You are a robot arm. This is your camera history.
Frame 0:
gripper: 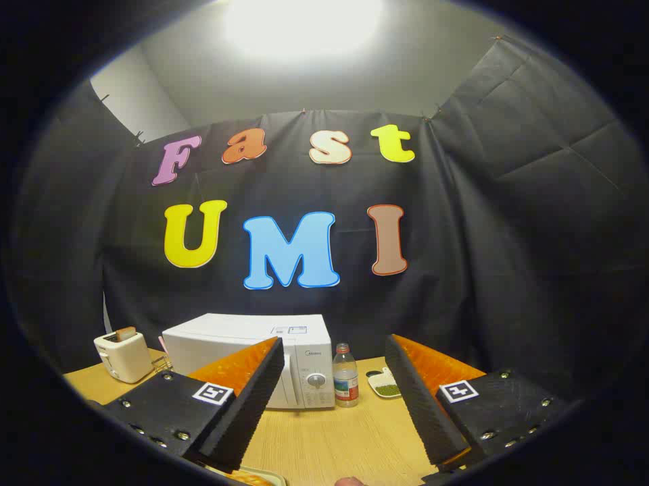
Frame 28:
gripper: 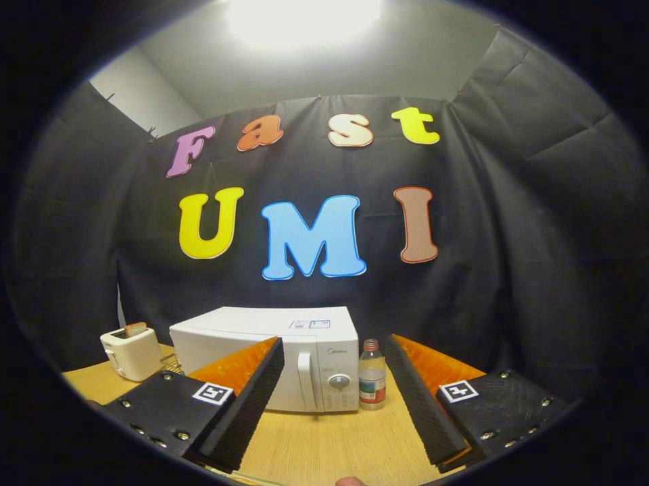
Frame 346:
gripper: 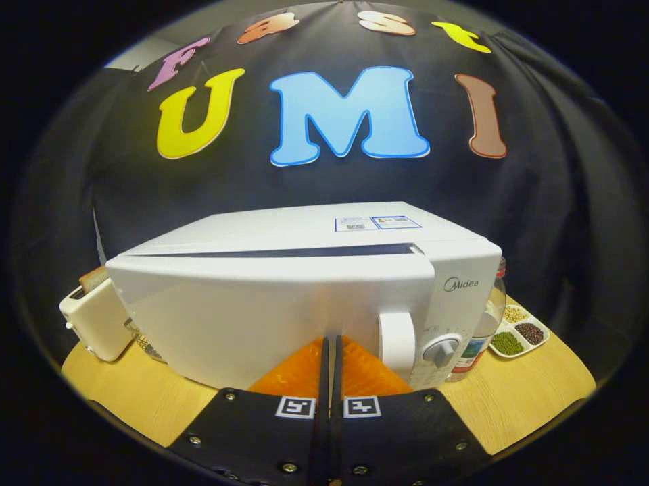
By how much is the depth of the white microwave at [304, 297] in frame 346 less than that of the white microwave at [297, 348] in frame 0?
258 mm.
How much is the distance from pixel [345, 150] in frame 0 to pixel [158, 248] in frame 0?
Around 942 mm.
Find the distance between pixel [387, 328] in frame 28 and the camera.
Around 659 mm.
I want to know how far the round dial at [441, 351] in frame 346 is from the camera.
Around 154 mm.
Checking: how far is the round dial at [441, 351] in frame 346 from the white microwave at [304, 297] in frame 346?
Around 139 mm.
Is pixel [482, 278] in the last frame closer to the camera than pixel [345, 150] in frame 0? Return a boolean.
True
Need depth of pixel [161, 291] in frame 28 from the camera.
Around 727 mm.
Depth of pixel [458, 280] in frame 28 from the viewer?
Around 643 mm.
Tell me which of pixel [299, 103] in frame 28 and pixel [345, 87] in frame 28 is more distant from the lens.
Pixel [345, 87] in frame 28.
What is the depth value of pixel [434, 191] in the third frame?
Around 441 mm.
